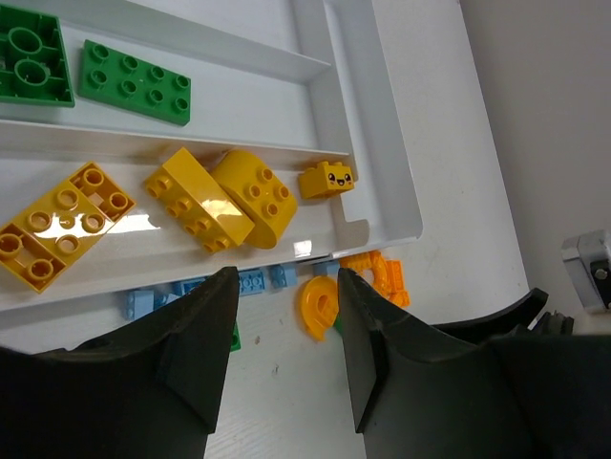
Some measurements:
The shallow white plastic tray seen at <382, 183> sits 38 cm from the camera.
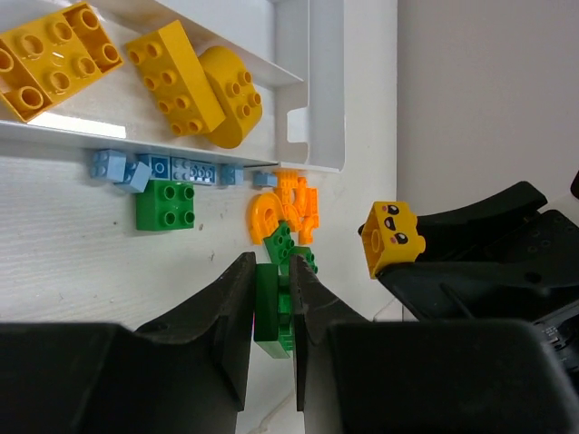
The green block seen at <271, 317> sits 13 cm from the camera.
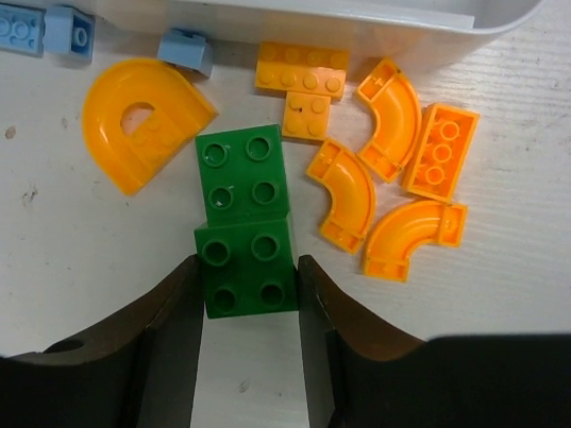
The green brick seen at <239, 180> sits 15 cm from the camera.
